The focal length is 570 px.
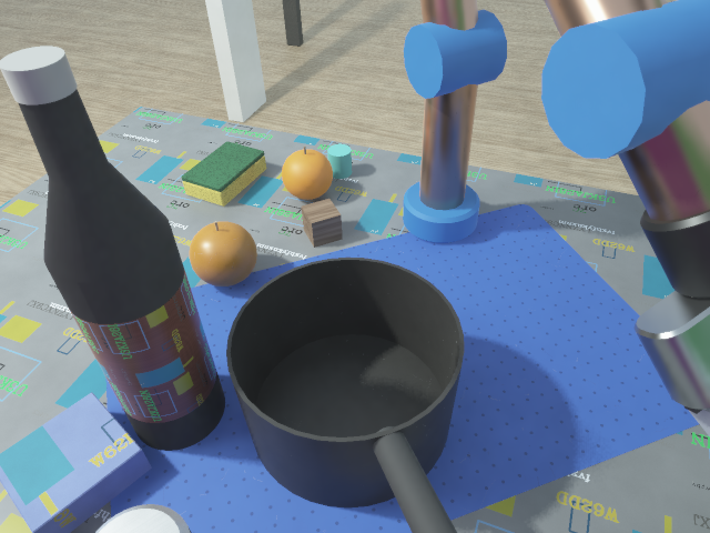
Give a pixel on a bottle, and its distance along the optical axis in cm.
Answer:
(117, 264), 32.7 cm

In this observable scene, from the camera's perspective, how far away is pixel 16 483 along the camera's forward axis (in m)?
0.405

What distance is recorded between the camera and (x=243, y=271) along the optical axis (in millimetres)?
562

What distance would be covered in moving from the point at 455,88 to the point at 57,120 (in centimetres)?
34.5

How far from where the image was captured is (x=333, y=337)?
0.528m

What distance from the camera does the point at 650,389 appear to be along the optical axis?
480 millimetres

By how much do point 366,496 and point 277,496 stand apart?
0.068 meters

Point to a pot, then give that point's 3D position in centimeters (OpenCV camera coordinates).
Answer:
(348, 382), at (-0.5, 10.0, 49.0)

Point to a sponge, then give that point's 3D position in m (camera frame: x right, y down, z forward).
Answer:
[224,173], at (-0.159, -0.113, 0.695)

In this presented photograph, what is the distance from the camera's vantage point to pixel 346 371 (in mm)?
499

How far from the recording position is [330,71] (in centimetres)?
242.0

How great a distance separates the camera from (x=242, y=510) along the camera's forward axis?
415 millimetres

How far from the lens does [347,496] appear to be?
400 millimetres

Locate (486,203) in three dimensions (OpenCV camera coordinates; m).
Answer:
(0.157, -0.075, 0.680)

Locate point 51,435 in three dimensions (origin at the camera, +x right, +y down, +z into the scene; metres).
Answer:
(-0.231, 0.129, 0.432)

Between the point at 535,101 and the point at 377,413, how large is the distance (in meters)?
1.970

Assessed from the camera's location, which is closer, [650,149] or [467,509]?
[650,149]

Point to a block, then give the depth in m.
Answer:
(322, 222), 0.612 m

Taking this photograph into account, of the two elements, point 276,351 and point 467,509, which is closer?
point 467,509

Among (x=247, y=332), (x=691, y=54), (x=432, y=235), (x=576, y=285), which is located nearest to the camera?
(x=691, y=54)

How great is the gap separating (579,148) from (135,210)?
0.815 feet
